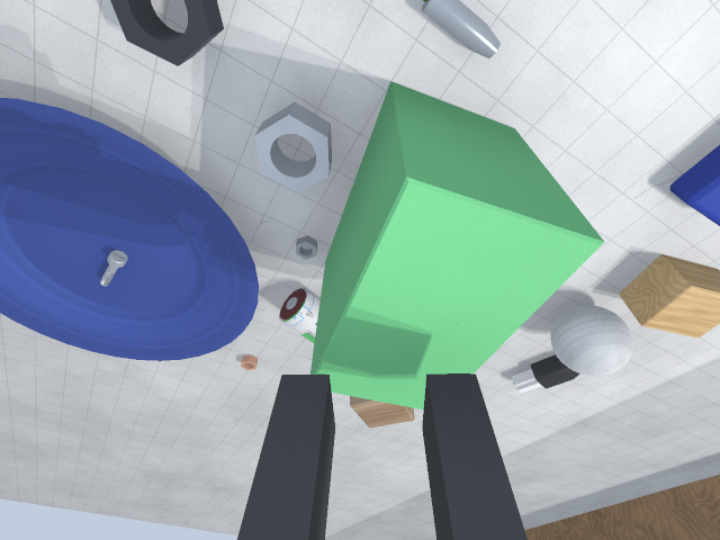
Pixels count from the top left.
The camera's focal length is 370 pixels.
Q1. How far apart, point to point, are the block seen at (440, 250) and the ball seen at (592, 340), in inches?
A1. 5.3 in

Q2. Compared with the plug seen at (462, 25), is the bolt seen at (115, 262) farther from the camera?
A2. yes

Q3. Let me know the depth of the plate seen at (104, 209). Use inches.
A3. 6.3 in

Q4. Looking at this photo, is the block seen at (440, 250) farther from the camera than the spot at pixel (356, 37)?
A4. no

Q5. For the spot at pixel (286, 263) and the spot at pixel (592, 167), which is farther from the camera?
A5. the spot at pixel (286, 263)

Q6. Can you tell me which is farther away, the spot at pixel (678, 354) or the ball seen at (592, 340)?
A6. the spot at pixel (678, 354)

